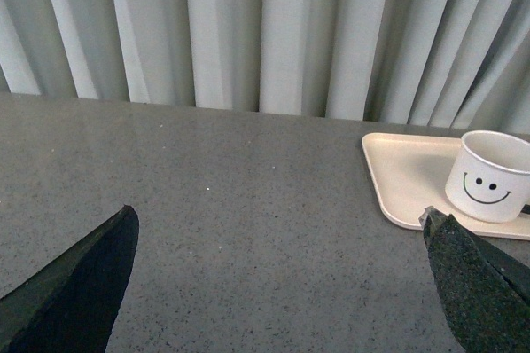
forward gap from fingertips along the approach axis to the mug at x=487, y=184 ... 25.9 centimeters
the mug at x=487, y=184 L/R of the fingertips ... right
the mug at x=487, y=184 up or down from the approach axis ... down
